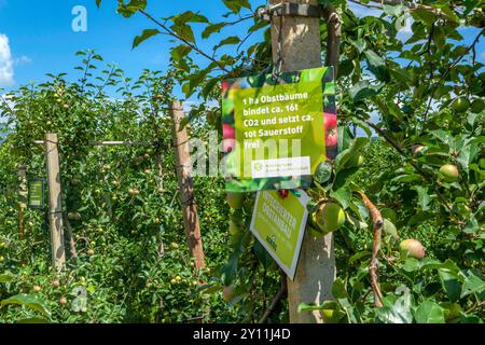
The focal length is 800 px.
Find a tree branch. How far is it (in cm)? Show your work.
Location: (374, 248)
Endpoints: (361, 191), (378, 306)
Apparent size = sqrt((378 - 361)^2 + (306 - 191)^2) = 116 px
True size: about 26.9 cm
Depth = focal length * true size / apparent size = 800 * 26.9 / 116 = 185.5 cm
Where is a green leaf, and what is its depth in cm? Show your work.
Location: (317, 306)
Endpoints: (299, 307), (337, 304)
Apparent size = sqrt((337 - 299)^2 + (307 - 304)^2) = 38 px
True size: about 8.7 cm
Depth = focal length * true size / apparent size = 800 * 8.7 / 38 = 183.2 cm
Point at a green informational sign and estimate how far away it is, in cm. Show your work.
Location: (277, 128)
Endpoints: (234, 191), (322, 67)
Apparent size = sqrt((322 - 234)^2 + (191 - 67)^2) = 152 px
True size: about 35.9 cm
Depth = focal length * true size / apparent size = 800 * 35.9 / 152 = 188.9 cm
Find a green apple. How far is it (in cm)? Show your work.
Location: (330, 217)
Endpoints: (320, 228), (340, 205)
Apparent size = sqrt((340 - 320)^2 + (228 - 205)^2) = 30 px
True size: about 6.8 cm
Depth = focal length * true size / apparent size = 800 * 6.8 / 30 = 181.3 cm
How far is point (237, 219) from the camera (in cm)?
235.3
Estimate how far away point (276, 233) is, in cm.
199.8
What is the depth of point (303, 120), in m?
1.856
